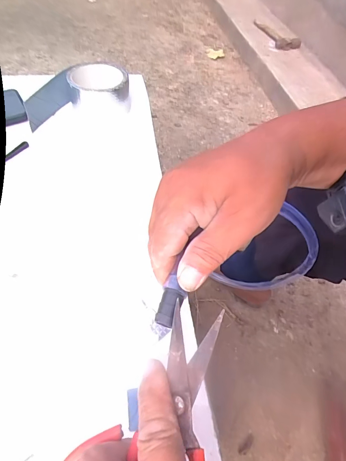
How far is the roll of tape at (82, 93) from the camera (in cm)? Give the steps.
Opposite edges: (24, 107), (128, 78)
Real size ≈ 17.1 cm
Apparent size = √((128 - 24)² + (107 - 78)²) = 108 px
Focal length ≈ 300 px
Depth = focal length · real size / apparent size = 300 · 17.1 / 108 = 47.5 cm
